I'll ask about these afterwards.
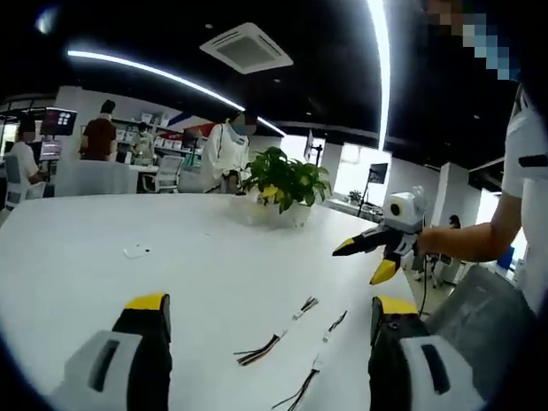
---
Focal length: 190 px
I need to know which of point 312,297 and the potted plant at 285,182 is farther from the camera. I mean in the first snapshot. the potted plant at 285,182
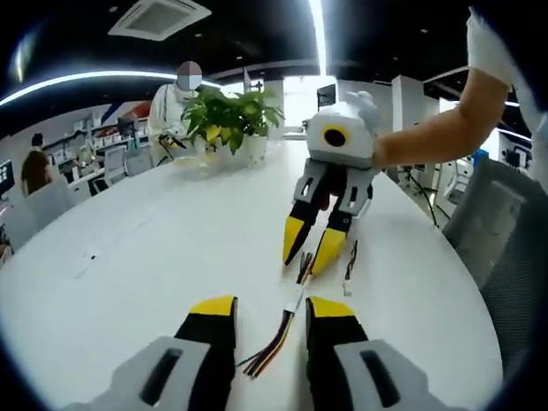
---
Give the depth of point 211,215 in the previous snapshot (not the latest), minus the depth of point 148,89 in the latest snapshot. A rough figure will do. -287 centimeters
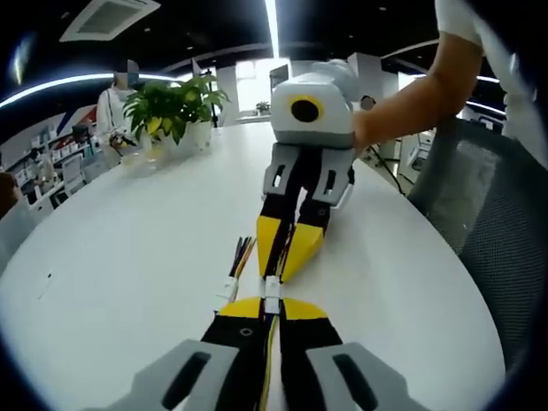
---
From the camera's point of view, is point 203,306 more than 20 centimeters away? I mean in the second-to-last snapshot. nope
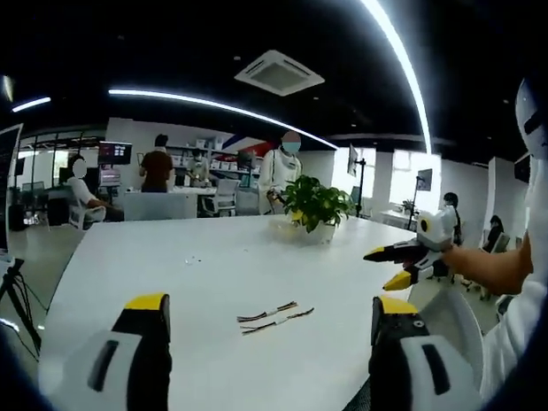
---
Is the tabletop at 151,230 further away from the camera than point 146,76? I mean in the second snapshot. nope
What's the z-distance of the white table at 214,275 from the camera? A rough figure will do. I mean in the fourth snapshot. 51 centimeters
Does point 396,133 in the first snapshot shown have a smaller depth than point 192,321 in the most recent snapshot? nope
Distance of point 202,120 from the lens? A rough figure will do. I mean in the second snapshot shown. 56 centimeters
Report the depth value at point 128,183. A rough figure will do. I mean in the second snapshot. 65 centimeters
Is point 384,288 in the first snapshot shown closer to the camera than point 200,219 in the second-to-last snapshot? nope
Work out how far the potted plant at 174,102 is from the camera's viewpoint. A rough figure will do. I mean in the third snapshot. 46 centimeters
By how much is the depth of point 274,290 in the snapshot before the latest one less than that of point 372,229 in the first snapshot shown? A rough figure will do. 20 centimeters
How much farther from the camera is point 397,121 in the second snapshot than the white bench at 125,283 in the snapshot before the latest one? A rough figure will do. 367 centimeters
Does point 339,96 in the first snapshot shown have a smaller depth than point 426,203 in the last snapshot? yep
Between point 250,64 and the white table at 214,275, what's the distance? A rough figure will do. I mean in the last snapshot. 262 centimeters
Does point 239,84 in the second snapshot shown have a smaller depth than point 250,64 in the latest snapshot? nope
